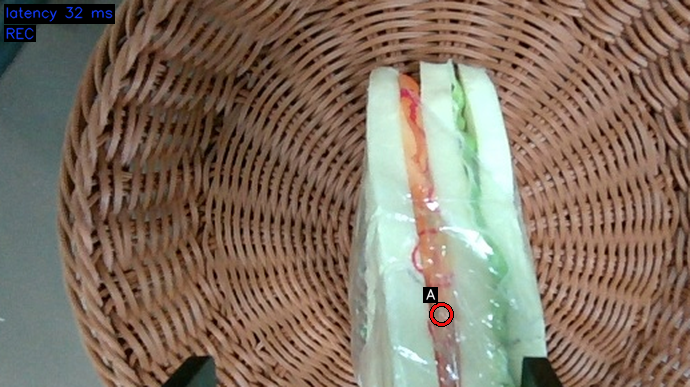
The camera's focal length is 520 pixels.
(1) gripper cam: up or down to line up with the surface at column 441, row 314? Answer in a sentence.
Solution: Shift up, then it points at the surface at column 441, row 314.
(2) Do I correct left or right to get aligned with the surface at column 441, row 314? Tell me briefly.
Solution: Right, that's it.
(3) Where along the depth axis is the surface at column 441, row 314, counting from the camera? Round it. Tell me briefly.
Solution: Close to 6 inches.
